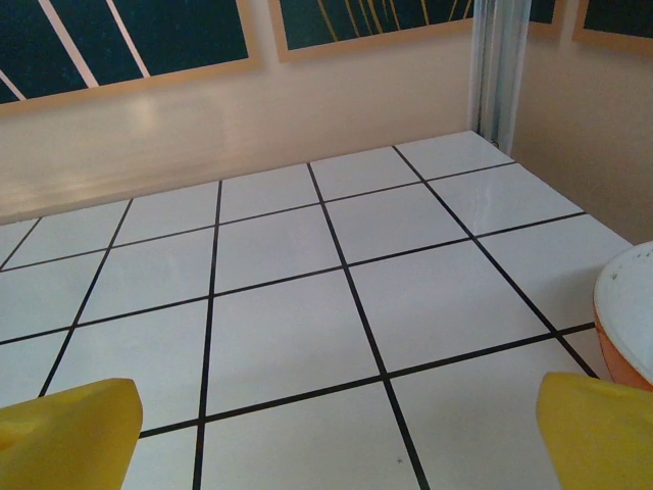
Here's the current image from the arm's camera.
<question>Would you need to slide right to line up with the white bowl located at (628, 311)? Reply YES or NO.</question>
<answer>YES.</answer>
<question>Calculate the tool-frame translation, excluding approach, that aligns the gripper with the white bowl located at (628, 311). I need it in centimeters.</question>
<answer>Right by 14.2 cm and down by 4.0 cm.</answer>
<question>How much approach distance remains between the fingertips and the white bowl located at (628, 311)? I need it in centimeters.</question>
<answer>Approx. 9.0 cm.</answer>
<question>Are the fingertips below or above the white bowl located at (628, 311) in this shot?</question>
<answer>Below.</answer>
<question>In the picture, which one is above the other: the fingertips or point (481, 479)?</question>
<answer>The fingertips.</answer>
